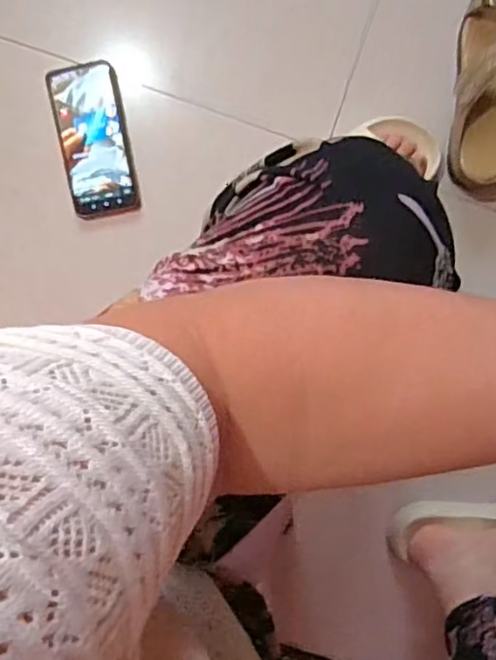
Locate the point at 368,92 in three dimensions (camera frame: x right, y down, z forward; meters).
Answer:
(0.137, -0.268, 0.707)

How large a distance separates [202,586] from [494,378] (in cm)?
22.4

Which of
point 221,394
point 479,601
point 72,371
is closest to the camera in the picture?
point 72,371

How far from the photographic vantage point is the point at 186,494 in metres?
0.18

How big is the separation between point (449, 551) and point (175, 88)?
61.4 cm

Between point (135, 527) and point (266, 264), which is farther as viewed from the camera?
point (266, 264)

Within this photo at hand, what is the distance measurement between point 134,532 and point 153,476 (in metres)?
0.02

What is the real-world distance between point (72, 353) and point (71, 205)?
608 millimetres

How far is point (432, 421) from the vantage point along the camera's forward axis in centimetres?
21.6

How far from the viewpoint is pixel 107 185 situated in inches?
28.74

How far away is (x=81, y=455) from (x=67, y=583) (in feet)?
0.10

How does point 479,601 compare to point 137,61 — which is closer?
point 479,601

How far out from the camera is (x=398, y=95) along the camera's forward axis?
0.70 meters

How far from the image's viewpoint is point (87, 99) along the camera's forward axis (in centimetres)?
71.7

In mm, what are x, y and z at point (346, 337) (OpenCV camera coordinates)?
(33, 3, 208)

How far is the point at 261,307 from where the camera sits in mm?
214

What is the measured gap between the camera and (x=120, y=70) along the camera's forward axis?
0.73m

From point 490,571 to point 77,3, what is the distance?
30.85 inches

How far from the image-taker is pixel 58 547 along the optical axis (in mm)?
123

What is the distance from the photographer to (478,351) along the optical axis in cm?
21.4

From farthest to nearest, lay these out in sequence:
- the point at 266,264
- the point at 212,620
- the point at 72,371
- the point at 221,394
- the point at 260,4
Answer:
the point at 260,4 → the point at 212,620 → the point at 266,264 → the point at 221,394 → the point at 72,371

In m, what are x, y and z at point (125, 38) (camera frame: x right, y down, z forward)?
(-0.140, -0.333, 0.725)

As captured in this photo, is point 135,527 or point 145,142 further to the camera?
point 145,142
